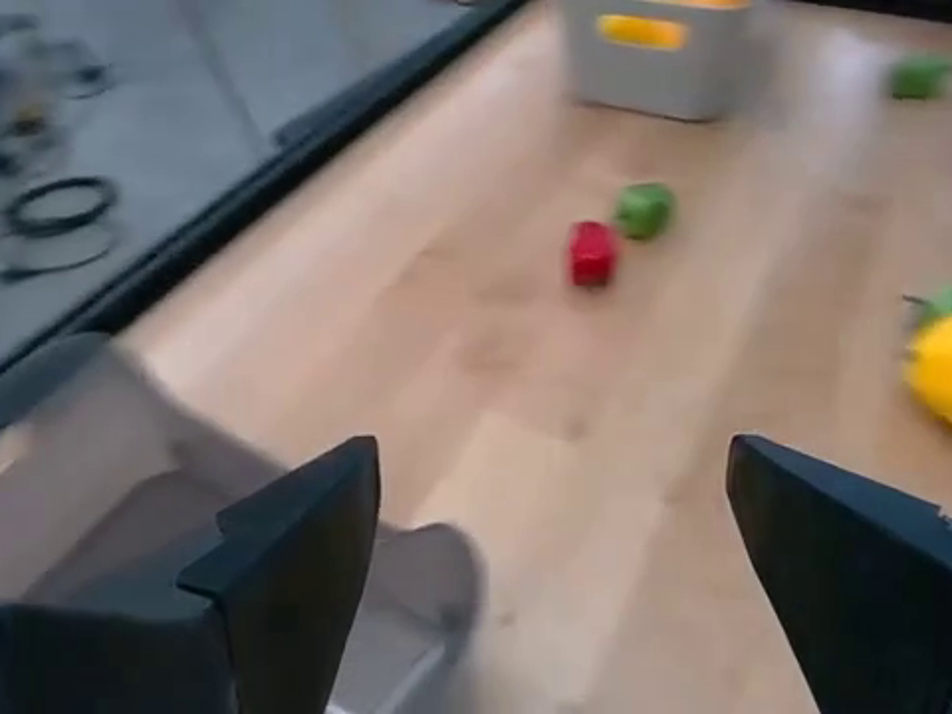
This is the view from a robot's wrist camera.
From the wrist camera, does the yellow fruit near [645, 30] show up left or right of the gripper?
right
By how much should the gripper move forward to bring its tips level with the yellow fruit near [645, 30]?
391 millimetres
Figure out if the end effector must move up or down in its own image frame to point at the yellow fruit near [645, 30].
up
